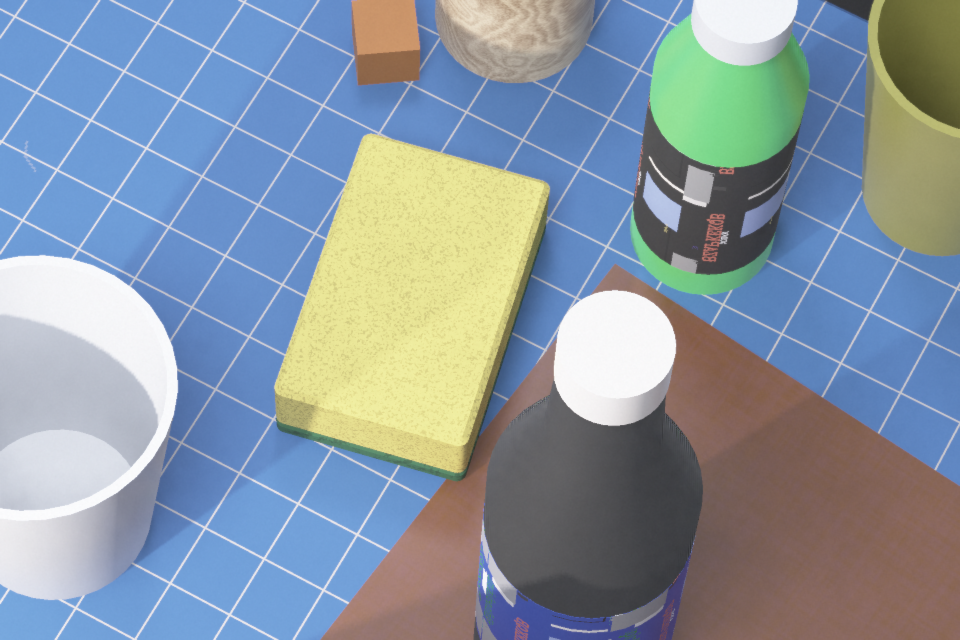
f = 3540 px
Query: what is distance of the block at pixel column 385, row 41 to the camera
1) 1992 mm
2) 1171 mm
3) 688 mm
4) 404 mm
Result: 2
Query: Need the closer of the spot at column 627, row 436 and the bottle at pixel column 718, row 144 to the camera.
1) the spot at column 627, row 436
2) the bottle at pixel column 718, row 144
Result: 1
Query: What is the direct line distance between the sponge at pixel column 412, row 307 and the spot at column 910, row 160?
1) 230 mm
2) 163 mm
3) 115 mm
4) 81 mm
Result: 2
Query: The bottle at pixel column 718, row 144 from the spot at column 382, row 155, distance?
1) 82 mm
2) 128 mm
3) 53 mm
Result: 2
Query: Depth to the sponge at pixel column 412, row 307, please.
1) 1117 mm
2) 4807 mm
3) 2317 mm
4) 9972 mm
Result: 1
